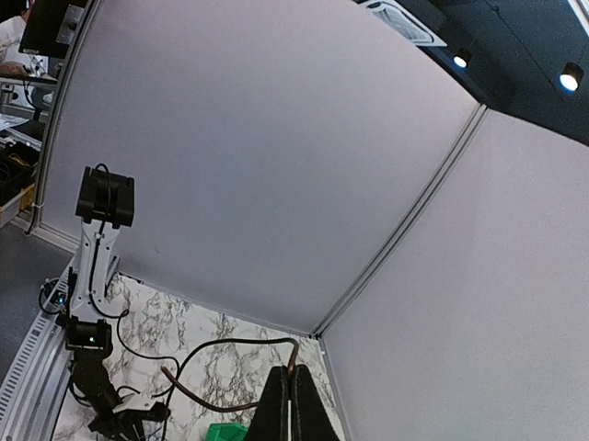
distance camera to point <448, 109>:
79.8 cm.
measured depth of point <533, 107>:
319.1 cm.
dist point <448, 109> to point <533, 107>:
389.1 cm.
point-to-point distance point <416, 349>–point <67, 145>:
105.0 cm.
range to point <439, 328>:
68.2 cm.
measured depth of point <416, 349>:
71.1 cm.
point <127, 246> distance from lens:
85.7 cm.
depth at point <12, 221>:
69.5 cm.
